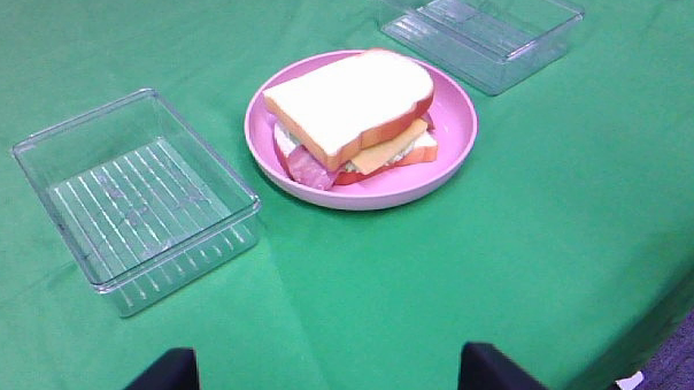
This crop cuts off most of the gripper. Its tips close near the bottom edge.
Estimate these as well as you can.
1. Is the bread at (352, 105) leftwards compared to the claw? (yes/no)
no
